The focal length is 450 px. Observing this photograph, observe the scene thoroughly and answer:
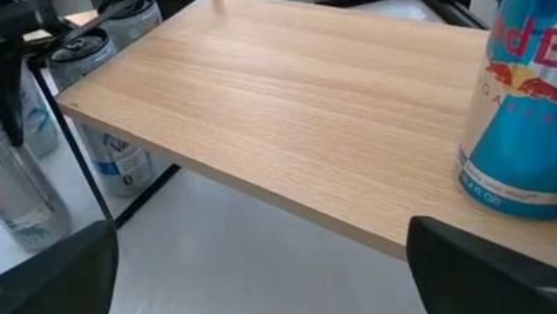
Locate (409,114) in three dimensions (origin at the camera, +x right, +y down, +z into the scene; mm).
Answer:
(73, -24, 266)

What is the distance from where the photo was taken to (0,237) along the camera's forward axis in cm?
40.4

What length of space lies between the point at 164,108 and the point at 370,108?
130mm

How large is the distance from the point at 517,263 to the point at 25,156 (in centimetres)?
34.1

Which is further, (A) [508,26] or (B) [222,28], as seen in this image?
(B) [222,28]

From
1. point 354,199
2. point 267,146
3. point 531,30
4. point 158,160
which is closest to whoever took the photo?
point 531,30

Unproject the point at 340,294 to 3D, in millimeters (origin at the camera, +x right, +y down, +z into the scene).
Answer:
(46, 105, 348)

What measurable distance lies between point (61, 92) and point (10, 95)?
3.6 centimetres

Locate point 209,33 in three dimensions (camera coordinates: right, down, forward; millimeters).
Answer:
(-56, -100, 359)

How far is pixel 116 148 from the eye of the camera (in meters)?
0.387

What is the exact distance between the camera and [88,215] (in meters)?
0.419

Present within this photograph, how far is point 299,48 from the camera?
1.079 feet

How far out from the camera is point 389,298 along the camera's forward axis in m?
0.343

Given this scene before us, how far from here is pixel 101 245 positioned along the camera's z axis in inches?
3.51

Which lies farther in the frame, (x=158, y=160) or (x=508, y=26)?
(x=158, y=160)

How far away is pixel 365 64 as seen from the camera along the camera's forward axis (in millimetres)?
309

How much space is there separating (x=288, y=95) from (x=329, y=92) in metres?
0.026

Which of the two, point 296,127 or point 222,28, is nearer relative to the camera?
point 296,127

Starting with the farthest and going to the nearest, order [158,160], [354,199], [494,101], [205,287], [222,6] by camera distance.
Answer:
[158,160] → [222,6] → [205,287] → [354,199] → [494,101]

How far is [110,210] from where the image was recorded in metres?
0.410

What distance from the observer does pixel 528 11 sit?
0.159 meters

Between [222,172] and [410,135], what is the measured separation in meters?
0.104

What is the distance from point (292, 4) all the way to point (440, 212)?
0.238 meters
